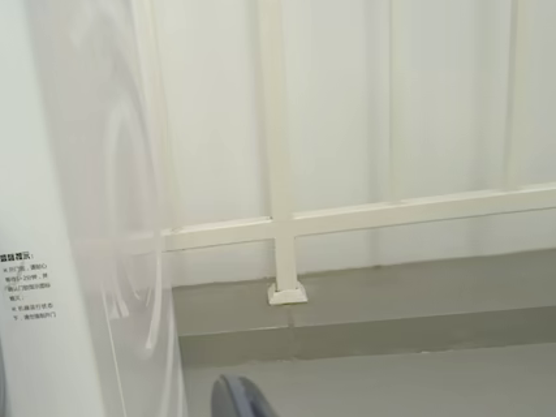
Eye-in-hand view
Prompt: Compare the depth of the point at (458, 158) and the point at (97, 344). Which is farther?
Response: the point at (458, 158)

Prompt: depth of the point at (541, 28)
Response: 1.38 meters

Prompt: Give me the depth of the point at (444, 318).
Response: 1.28 meters

